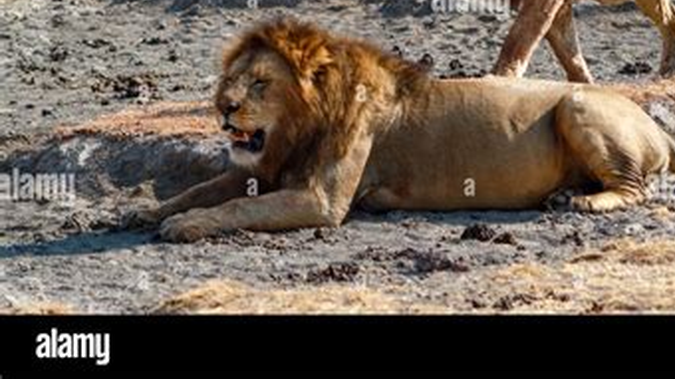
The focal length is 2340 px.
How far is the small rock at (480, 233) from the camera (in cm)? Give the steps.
Edge pixels: (462, 231), (496, 234)
Physical span ≈ 13.4 cm
Span in the image = sqrt((496 - 462)^2 + (234 - 231)^2) = 34 px
Distance = focal length * physical span / span in the image = 2340 * 13.4 / 34 = 922.2 cm
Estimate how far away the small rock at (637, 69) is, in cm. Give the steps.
Edge pixels: (619, 69), (652, 67)
Physical span ≈ 18.8 cm
Span in the image = sqrt((652 - 619)^2 + (69 - 67)^2) = 33 px
Distance = focal length * physical span / span in the image = 2340 * 18.8 / 33 = 1333.1 cm
